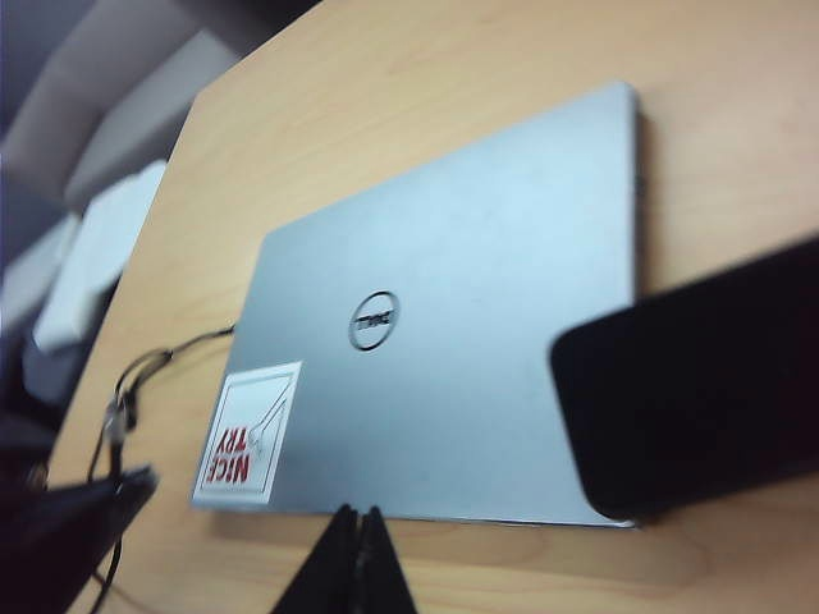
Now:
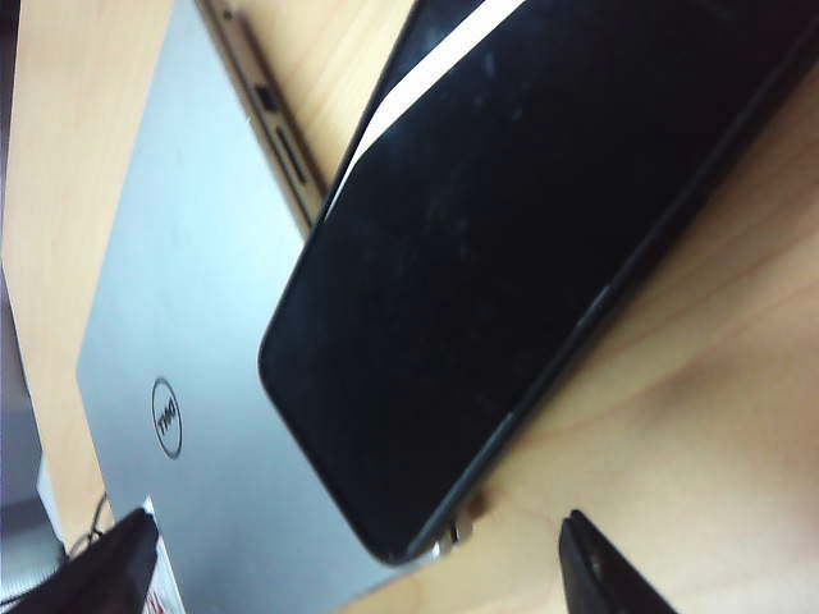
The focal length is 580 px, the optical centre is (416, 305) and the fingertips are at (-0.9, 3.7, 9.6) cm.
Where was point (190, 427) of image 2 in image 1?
[400, 339]
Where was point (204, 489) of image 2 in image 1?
[383, 386]
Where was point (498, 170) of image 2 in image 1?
out of view
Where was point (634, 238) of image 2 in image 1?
out of view
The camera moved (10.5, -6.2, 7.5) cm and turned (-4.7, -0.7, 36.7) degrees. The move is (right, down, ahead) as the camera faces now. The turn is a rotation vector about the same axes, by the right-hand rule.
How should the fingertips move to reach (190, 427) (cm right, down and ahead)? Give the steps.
Match in image 1: (400, 339)
Lens distortion: small
Corrected for the turn = (400, 339) rotated by (4.7, 0.7, -36.7) degrees = (415, 295)
Shift in x = 415 - 190 = 225 px
Pixels from centre = 415 - 416 = -1 px
Depth = (focal length × move right - pixels from centre × move ahead) / shift = (580 × 10.5 - (-1) × 7.5) / 225 = (6090 - (-7.5)) / 225 = 6097.5 / 225 = 27.1 cm
Right of the camera = (x - centre x) × depth / focal length = (190 - 416) × 27.1 / 580 = -10.6 cm
Down from the camera = (y - centre y) × depth / focal length = (427 - 305) × 27.1 / 580 = 5.7 cm
From the fingertips = (right, down, depth) - fingertips = (-10.6, 5.7, 27.1) - (-0.9, 3.7, 9.6) = (-9.7, 2.0, 17.5) cm
Between the fingers? no
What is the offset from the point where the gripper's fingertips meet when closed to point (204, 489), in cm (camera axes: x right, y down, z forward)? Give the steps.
Match in image 1: (383, 386)
Lens distortion: small
Corrected for the turn = (383, 386) rotated by (4.7, 0.7, -36.7) degrees = (430, 343)
Shift in x = 430 - 204 = 226 px
Pixels from centre = 430 - 416 = 14 px
Depth = (focal length × move right - pixels from centre × move ahead) / shift = (580 × 10.5 - 14 × 7.5) / 226 = (6090 - 105) / 226 = 5985 / 226 = 26.5 cm
Right of the camera = (x - centre x) × depth / focal length = (204 - 416) × 26.5 / 580 = -9.7 cm
Down from the camera = (y - centre y) × depth / focal length = (489 - 305) × 26.5 / 580 = 8.4 cm
From the fingertips = (right, down, depth) - fingertips = (-9.7, 8.4, 26.5) - (-0.9, 3.7, 9.6) = (-8.8, 4.7, 16.9) cm
Between the fingers? no
